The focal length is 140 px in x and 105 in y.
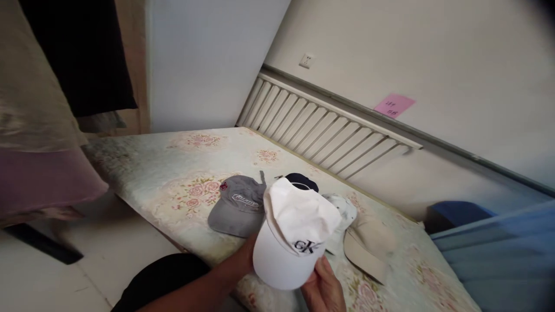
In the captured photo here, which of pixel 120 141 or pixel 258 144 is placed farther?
pixel 258 144

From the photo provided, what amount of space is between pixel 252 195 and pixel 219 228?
0.17 meters

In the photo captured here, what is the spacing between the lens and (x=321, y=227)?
265mm

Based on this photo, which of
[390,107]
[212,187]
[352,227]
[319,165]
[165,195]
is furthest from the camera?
[319,165]

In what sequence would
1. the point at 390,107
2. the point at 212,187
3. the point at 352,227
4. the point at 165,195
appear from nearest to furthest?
the point at 165,195
the point at 212,187
the point at 352,227
the point at 390,107

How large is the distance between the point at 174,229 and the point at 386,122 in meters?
1.12

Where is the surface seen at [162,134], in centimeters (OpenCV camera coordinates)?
(-51.7, -13.1, 63.2)

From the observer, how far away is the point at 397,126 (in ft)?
2.58

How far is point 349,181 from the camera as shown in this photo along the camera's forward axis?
1051 mm

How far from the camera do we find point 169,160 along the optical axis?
1.697ft

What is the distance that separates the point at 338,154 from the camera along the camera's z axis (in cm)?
101.3

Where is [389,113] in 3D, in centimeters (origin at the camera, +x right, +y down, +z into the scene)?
(65.5, -32.9, 81.3)

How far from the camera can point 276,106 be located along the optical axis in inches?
43.16

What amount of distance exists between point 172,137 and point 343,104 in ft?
3.22

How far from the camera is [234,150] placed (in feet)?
2.52

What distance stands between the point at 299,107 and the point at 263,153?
20.81 inches

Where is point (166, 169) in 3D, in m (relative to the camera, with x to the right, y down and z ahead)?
(-0.377, 0.060, 0.477)

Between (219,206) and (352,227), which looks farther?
(352,227)

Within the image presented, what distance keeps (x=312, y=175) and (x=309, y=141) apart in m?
0.38

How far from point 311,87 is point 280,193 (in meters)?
0.97

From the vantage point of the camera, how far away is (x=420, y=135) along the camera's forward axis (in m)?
0.77

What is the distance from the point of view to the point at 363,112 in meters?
0.83

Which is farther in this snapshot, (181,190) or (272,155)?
(272,155)
